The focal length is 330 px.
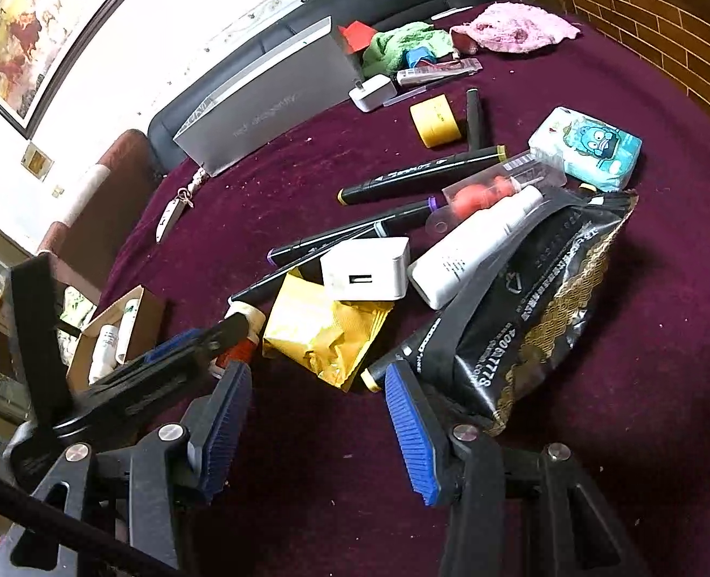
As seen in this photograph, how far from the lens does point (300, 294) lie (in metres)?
0.205

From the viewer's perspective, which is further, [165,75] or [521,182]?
[165,75]

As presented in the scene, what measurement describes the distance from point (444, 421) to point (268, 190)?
0.345 m

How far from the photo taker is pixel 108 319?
14.31 inches

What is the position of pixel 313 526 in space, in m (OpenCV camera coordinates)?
(-0.019, 0.131, 0.148)

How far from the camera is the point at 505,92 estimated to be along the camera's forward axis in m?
0.261

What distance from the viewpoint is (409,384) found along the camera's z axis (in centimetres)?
10.2

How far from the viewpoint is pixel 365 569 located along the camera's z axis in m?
0.123

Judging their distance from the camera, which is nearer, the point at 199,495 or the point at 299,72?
the point at 199,495

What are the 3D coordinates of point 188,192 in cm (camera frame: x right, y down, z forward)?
(-26.9, -15.8, 47.8)

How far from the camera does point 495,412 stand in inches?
4.00

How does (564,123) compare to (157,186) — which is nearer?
(564,123)

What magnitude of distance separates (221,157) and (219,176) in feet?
0.112

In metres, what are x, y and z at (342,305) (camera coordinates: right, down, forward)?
(-0.007, 0.010, 0.191)

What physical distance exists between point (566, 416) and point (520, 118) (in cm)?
23.6

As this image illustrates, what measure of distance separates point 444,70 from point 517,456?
39.0cm

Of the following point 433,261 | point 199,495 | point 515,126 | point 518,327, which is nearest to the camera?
point 199,495

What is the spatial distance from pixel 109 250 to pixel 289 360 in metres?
1.478

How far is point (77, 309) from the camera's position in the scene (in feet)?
5.603

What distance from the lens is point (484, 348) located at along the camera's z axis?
4.61 inches

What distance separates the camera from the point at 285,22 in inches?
42.10

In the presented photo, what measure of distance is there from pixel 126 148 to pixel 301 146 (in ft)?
5.351

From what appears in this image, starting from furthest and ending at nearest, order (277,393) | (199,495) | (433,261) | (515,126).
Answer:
(515,126), (277,393), (433,261), (199,495)
